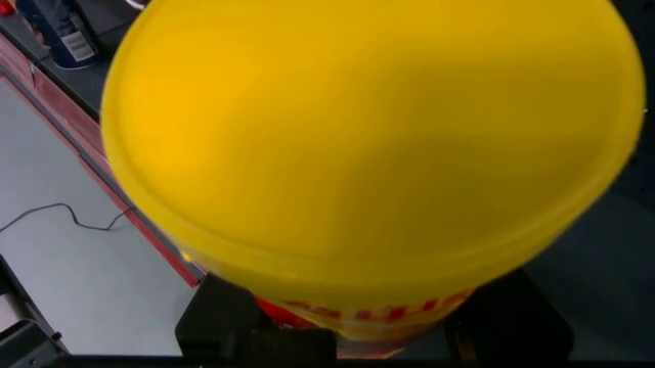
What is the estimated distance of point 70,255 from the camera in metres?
1.291

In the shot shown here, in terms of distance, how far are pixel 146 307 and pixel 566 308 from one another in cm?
126.4

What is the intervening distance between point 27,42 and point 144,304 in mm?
949

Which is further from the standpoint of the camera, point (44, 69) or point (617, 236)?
point (44, 69)

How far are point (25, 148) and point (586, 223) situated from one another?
6.706 feet

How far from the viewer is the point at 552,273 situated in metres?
0.287

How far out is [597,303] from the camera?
0.273m

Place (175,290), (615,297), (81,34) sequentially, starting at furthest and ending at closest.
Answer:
1. (175,290)
2. (81,34)
3. (615,297)

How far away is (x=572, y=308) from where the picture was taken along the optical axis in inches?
10.61

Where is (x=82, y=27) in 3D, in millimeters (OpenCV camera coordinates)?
(-315, -205, 433)

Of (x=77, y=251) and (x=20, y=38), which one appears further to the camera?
(x=77, y=251)

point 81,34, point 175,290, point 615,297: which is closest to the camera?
point 615,297

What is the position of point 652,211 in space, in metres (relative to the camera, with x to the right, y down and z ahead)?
(0.323, 0.026, 0.329)

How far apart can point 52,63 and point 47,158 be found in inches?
53.64

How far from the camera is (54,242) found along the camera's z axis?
4.328 ft

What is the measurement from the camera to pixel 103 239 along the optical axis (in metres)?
1.314

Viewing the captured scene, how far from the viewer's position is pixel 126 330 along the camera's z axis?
3.736 feet

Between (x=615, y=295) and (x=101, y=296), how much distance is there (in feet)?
4.669

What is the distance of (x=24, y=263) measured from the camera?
1.273 m

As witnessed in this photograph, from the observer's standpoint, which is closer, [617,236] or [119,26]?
[617,236]

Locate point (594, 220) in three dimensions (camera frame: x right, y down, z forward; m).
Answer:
(0.259, 0.034, 0.320)

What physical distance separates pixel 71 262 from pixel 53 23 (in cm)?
118.2

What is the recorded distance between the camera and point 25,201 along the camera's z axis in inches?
55.69
